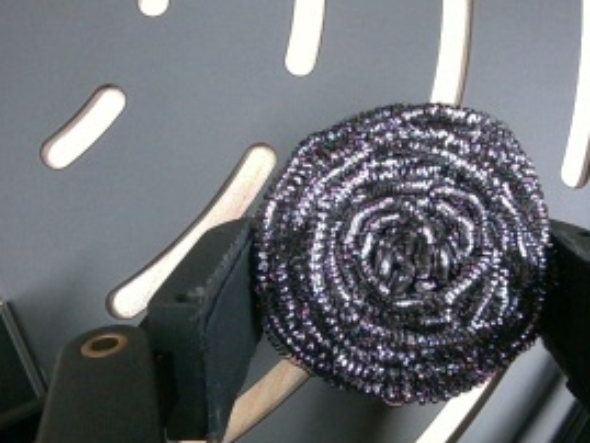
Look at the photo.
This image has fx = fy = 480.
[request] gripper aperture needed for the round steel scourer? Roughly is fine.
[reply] about 5 cm
